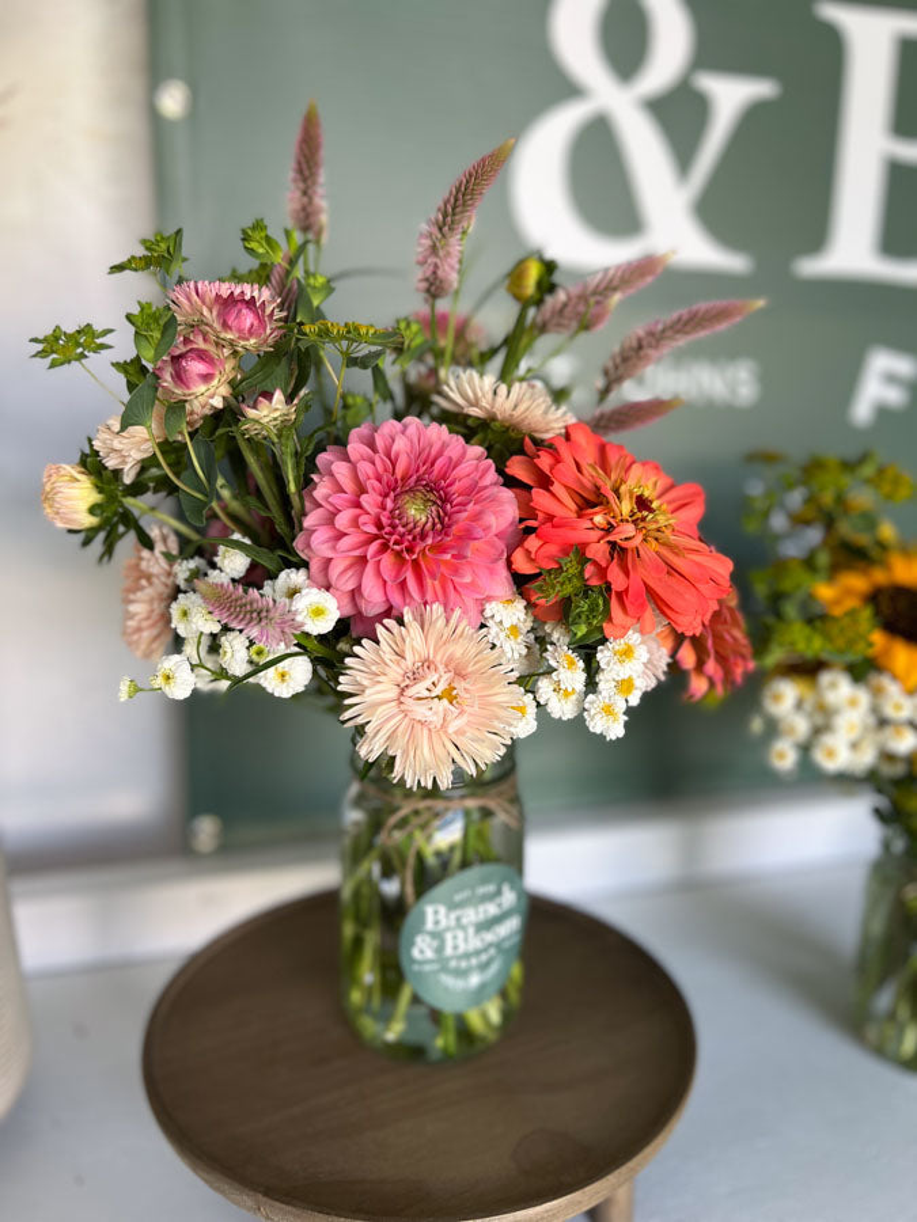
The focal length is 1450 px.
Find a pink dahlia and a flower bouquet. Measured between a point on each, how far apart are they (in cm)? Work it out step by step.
Pink dahlia: at (408, 523), depth ≈ 57.0 cm
Flower bouquet: at (404, 560), depth ≈ 57.3 cm
Offset in the image plane ≈ 1.4 cm
Depth offset = 57.3 − 57.0 = 0.3 cm
Total distance = √(offset in the image plane² + depth offset²) = √(1.4² + 0.3²) = 1.4 cm
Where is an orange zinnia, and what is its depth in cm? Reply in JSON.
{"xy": [618, 532], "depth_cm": 57.9}
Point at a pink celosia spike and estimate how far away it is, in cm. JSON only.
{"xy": [669, 338], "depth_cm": 65.6}
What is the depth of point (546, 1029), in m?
0.742
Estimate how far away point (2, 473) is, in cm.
83.3
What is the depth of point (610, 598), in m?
0.582
